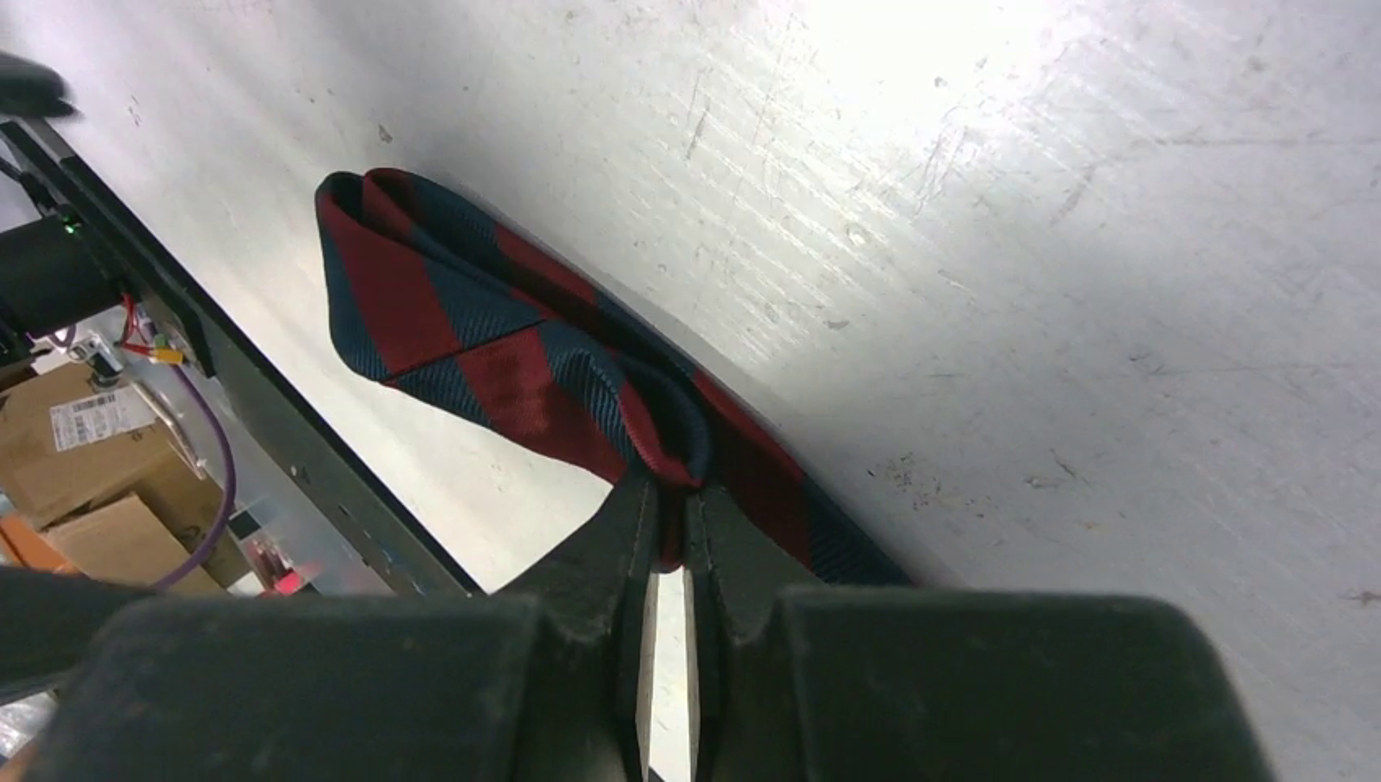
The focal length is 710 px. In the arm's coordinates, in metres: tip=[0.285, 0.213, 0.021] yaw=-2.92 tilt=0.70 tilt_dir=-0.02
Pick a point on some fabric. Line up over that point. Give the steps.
Fabric: at (473, 325)
Where the gripper would land: (694, 455)
Gap right in the picture ≈ -0.041 m
Gap up in the picture ≈ 0.027 m
Picture right, in the arm's axes = (cos(yaw), sin(yaw)) = (cos(-2.92), sin(-2.92)) = (-0.976, -0.220)
Picture up, in the arm's axes = (-sin(yaw), cos(yaw)) = (0.220, -0.976)
Move = gap right × picture right + gap up × picture up = -0.041 × (-0.976, -0.220) + 0.027 × (0.220, -0.976) = (0.046, -0.017) m
Goal = tip + move = (0.285, 0.213) + (0.046, -0.017) = (0.331, 0.196) m
Length of the move = √(0.046² + (-0.017)²) = 0.049 m
Lined up before the move (within 0.02 m)? 0.049 ≥ 0.02, so no
